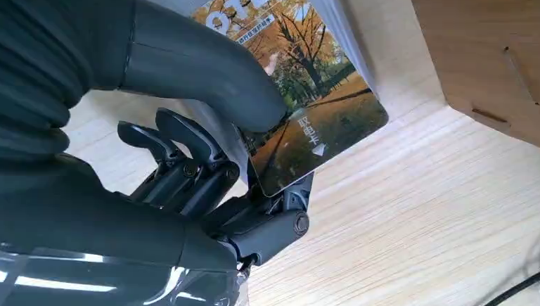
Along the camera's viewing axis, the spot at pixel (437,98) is 18.5cm out.
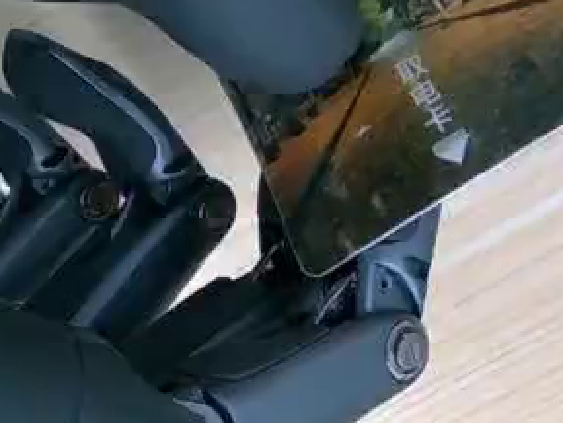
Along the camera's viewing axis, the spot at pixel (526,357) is 22.8cm out.
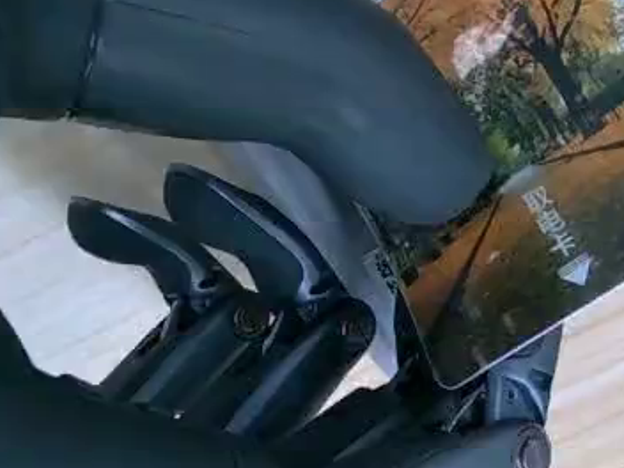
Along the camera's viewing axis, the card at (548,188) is 11.9cm out.
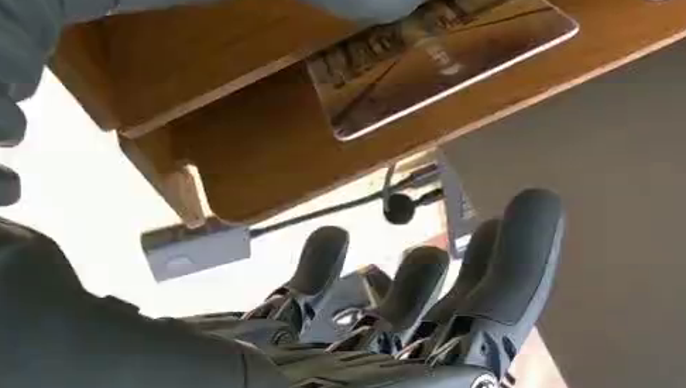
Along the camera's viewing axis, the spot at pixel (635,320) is 29.8cm out.
